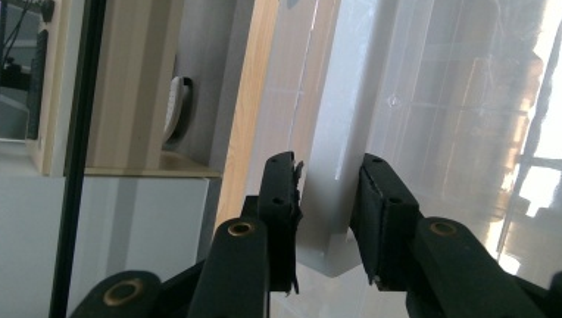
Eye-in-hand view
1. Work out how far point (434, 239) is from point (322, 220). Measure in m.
0.037m
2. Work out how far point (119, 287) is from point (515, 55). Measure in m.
0.302m
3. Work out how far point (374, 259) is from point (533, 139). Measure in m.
0.227m
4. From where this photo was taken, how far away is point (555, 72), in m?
0.225m
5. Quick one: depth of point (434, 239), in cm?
6.9cm
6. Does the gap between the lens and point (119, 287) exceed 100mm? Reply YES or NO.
NO
